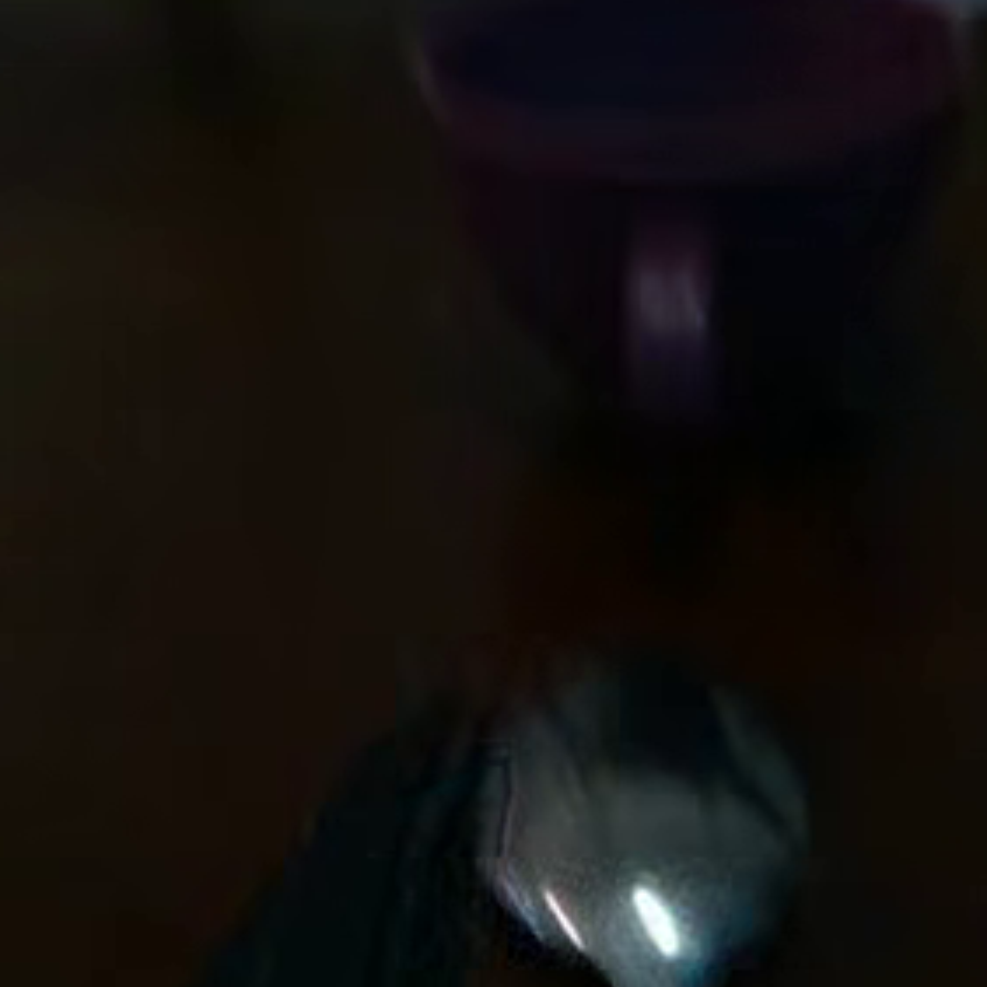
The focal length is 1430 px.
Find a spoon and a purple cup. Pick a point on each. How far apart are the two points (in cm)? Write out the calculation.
Spoon: pixel (645, 820), depth ≈ 16.8 cm
Purple cup: pixel (715, 229), depth ≈ 20.0 cm
Offset across the image ≈ 7.8 cm
Depth offset = 20.0 − 16.8 = 3.2 cm
Total distance = √(offset across the image² + depth offset²) = √(7.8² + 3.2²) = 8.4 cm
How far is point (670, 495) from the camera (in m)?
0.237
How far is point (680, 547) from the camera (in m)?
0.225
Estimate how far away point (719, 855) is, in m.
0.166
